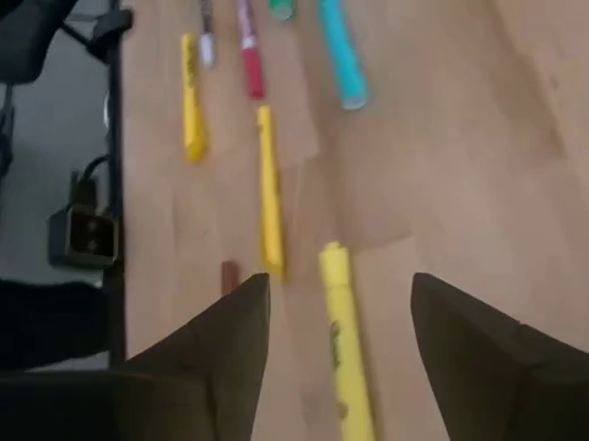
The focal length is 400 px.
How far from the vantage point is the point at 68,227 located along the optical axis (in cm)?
31.1

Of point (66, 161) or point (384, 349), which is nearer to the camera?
point (384, 349)

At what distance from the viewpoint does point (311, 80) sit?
0.306 m

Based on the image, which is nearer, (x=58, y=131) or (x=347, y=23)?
(x=347, y=23)

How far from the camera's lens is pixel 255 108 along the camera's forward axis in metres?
0.324

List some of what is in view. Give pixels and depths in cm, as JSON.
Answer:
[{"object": "yellow highlighter", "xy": [345, 346], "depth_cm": 22.7}]

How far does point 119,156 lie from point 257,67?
6.42 inches

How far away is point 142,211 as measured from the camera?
35.3 centimetres

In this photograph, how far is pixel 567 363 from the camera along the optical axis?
60 mm

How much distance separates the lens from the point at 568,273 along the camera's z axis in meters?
0.199

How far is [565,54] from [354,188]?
146 mm

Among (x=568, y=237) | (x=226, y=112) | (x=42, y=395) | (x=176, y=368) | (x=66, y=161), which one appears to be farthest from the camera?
(x=66, y=161)

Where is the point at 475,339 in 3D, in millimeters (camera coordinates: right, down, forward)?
(34, 22, 73)

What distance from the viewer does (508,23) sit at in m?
0.247

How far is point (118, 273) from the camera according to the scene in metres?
0.343

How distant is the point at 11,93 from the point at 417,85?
265.8cm

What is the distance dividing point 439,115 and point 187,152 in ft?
0.659

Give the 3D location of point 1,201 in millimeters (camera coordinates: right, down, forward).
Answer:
(-1453, -94, 2003)
